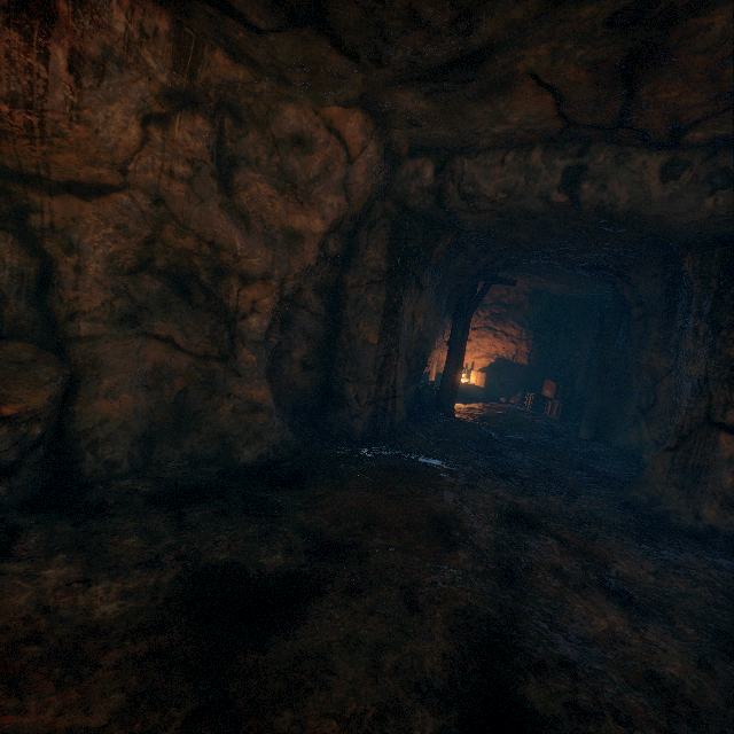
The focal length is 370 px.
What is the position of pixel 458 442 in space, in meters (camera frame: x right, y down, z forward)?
(2.03, 1.67, 8.16)

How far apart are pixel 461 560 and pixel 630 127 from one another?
566 cm

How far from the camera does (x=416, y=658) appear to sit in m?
2.44

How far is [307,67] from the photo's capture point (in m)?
3.83

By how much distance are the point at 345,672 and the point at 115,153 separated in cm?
513

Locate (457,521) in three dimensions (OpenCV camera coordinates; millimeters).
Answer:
(1091, 1870, 4449)

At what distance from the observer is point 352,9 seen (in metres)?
3.00

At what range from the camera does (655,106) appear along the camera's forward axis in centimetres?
425

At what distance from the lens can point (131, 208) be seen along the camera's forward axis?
4.40 metres

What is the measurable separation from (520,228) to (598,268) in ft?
8.82

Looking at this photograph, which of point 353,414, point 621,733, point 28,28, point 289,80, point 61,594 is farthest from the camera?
point 353,414

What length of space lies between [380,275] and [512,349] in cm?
984

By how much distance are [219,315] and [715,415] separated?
7.29 m

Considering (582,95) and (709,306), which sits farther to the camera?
(709,306)

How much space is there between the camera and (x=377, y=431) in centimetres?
744

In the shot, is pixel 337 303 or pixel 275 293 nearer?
pixel 275 293

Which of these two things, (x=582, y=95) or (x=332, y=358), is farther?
(x=332, y=358)

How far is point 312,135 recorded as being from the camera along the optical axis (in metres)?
4.91

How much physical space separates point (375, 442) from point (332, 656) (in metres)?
4.82

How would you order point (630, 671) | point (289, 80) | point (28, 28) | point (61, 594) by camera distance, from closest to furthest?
point (61, 594)
point (630, 671)
point (28, 28)
point (289, 80)

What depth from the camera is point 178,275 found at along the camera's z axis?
5.60 meters

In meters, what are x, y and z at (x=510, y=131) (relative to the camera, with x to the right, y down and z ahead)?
(2.02, -3.31, 5.15)

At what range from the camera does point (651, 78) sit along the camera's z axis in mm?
3887
